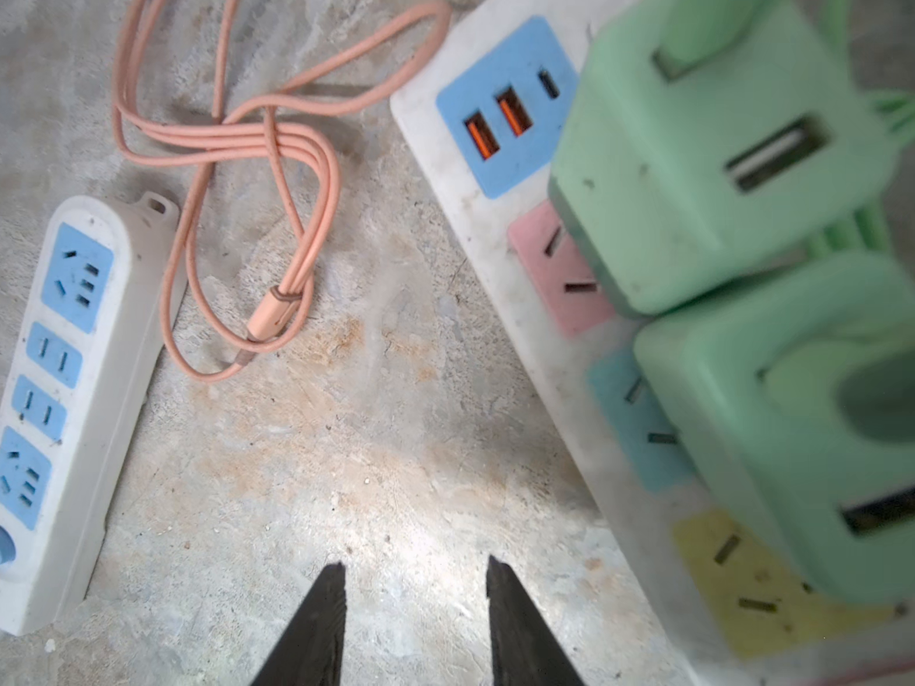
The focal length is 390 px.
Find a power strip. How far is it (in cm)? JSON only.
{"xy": [88, 347], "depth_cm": 16.0}
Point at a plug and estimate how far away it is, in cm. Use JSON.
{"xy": [713, 160], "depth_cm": 5.4}
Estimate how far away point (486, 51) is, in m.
0.109
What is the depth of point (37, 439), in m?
0.172
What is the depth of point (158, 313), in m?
0.171
